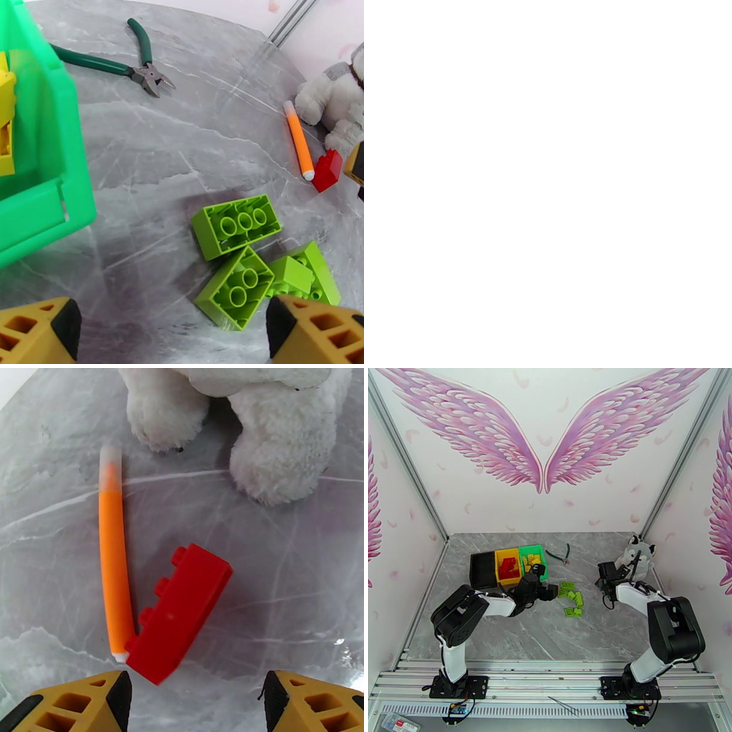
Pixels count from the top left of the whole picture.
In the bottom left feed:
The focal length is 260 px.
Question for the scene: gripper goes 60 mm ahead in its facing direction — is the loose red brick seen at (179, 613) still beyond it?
No

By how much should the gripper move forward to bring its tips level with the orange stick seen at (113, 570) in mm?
Approx. 61 mm

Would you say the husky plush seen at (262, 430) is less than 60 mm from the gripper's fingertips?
No

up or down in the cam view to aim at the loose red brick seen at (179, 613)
Up

